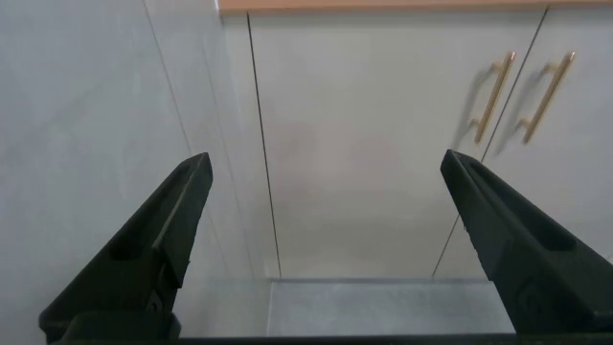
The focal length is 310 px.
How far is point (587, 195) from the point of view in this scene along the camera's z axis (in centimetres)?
51.9

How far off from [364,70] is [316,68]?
59mm

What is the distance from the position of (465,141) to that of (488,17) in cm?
16.5

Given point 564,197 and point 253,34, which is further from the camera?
point 564,197

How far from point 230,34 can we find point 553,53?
39.2 centimetres

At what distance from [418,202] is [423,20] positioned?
0.299 m

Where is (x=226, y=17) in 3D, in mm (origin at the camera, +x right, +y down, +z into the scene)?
(-95, -190, 371)

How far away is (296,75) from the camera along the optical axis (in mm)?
403

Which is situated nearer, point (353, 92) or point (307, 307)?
point (353, 92)

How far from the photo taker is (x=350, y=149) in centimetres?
47.9

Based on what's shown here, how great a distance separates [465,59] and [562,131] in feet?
0.658

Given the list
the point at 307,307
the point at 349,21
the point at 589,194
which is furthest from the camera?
the point at 307,307

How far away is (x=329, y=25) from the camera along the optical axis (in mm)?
352

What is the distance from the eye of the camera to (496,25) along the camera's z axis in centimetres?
35.2

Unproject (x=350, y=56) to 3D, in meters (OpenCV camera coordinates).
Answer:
(0.052, -0.145, 0.374)

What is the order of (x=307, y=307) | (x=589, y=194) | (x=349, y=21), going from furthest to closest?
1. (x=307, y=307)
2. (x=589, y=194)
3. (x=349, y=21)

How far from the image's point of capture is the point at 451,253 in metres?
0.629

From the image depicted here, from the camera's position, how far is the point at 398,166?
1.603ft

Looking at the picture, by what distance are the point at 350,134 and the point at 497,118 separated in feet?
0.662

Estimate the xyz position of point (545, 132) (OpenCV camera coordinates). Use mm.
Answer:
(342, -63, 443)

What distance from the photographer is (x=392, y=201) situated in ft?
1.806

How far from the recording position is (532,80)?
0.393 m

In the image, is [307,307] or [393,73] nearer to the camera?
[393,73]
